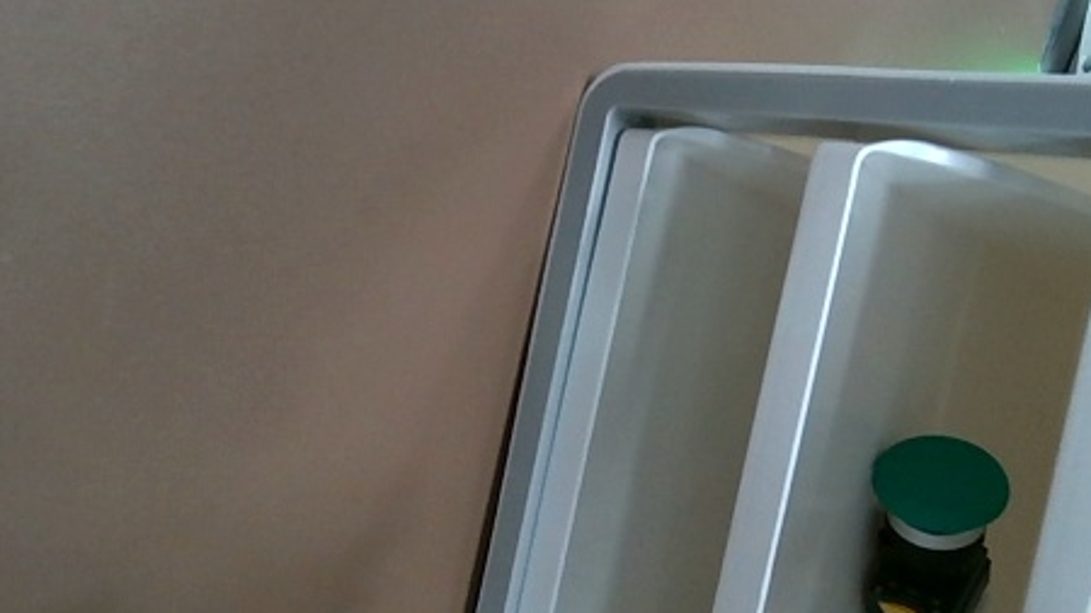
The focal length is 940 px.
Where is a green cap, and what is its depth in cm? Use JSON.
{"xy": [939, 485], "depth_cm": 26.8}
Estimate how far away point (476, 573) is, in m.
0.276
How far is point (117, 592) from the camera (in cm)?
18.8
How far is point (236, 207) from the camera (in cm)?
19.3
